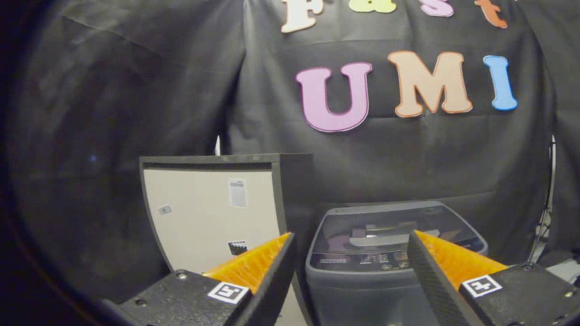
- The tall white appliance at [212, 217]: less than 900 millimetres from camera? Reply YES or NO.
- YES
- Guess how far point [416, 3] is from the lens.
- 626 millimetres
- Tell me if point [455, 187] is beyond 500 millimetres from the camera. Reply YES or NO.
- YES
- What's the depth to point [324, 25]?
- 749 millimetres
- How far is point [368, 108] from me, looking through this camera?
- 722 millimetres
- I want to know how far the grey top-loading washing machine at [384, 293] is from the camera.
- 327 millimetres
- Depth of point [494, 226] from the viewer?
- 615 millimetres
